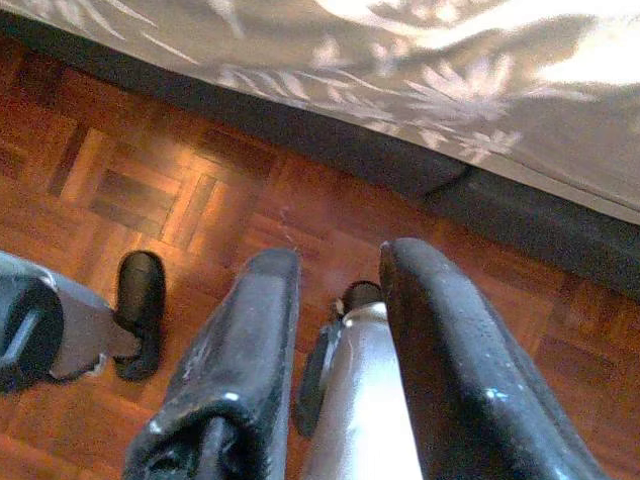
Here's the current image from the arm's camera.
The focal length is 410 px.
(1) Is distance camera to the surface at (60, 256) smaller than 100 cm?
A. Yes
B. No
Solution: A
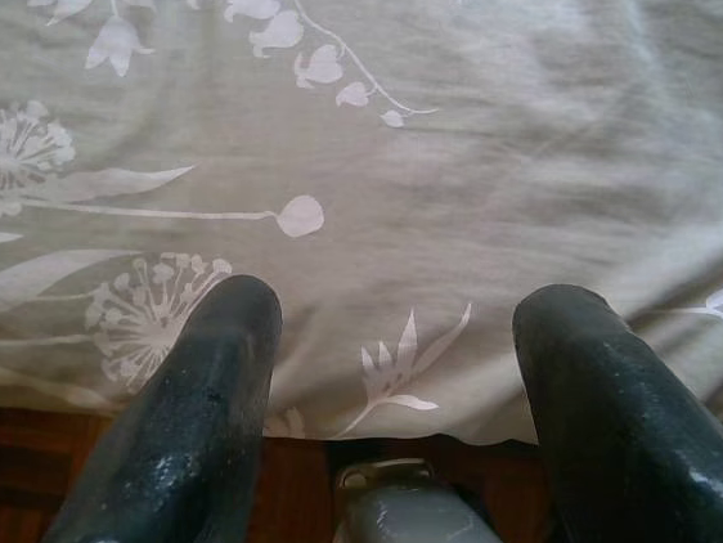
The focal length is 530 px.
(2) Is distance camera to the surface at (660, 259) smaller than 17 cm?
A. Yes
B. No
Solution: B
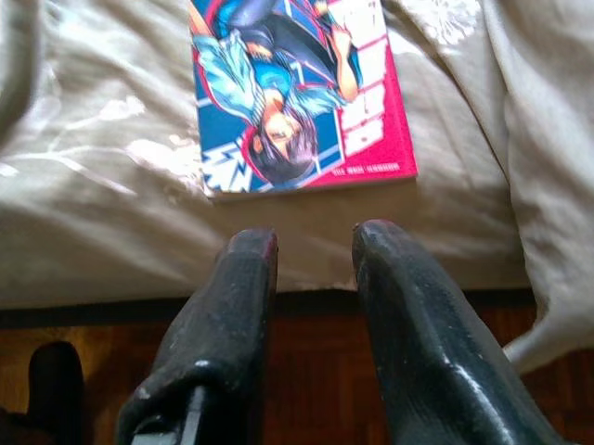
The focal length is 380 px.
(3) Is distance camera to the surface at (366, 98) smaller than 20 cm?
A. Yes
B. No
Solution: B
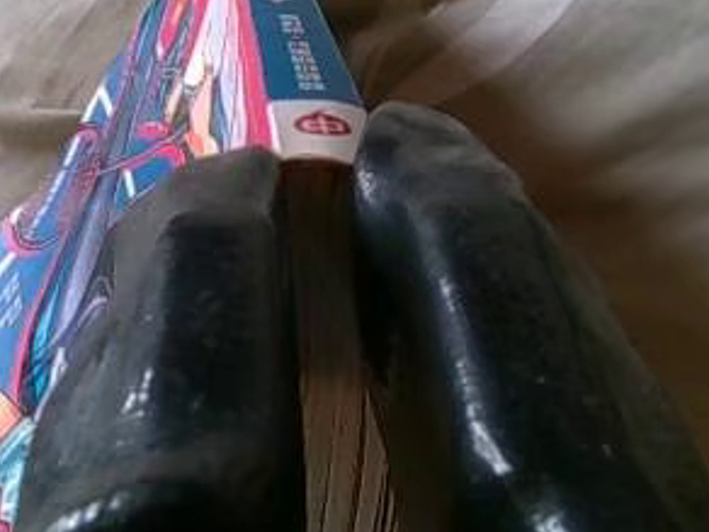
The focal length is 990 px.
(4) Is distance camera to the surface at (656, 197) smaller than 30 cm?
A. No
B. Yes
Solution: B
